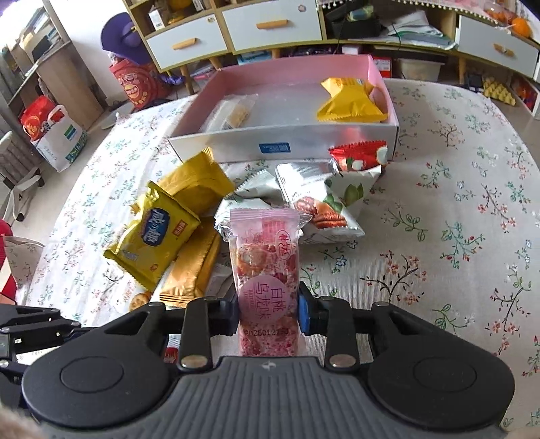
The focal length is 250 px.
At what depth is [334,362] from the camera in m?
0.06

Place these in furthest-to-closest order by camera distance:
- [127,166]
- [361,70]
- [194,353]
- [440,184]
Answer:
[127,166] → [361,70] → [440,184] → [194,353]

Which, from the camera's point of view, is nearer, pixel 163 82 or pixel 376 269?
pixel 376 269

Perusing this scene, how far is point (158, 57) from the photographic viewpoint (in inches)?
34.86

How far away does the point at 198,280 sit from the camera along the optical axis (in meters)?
0.19

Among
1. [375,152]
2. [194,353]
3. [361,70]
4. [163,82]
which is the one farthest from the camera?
[163,82]

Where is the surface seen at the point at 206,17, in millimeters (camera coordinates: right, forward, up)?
(-245, 712, 847)

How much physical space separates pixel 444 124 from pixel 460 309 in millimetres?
237

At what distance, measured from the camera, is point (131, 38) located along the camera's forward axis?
31.42 inches

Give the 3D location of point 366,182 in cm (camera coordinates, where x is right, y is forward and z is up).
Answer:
(7.5, 17.9, 3.6)

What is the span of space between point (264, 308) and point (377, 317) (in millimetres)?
54

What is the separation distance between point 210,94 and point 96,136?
1.43 meters

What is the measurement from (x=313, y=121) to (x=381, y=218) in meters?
0.16

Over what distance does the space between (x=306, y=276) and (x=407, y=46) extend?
101.2 centimetres

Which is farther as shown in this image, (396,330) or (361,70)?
(361,70)

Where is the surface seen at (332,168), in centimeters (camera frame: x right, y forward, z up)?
(6.2, 22.9, 5.8)

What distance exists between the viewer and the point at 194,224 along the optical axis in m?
0.22

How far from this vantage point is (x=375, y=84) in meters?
0.28

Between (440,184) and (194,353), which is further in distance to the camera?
(440,184)

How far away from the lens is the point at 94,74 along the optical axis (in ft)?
3.98

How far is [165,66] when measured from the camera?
0.94 m

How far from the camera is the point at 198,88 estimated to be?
1107mm

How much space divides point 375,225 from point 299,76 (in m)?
0.28
